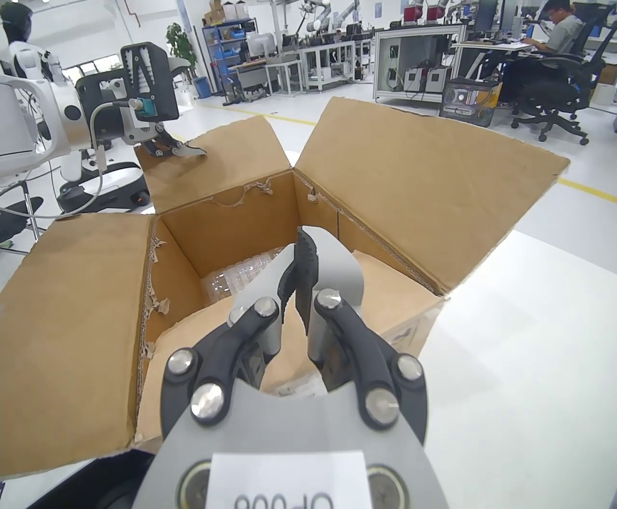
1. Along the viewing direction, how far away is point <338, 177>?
about 30.2 cm
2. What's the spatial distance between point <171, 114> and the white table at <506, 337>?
about 48.1 cm
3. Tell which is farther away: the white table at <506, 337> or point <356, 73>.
point <356, 73>
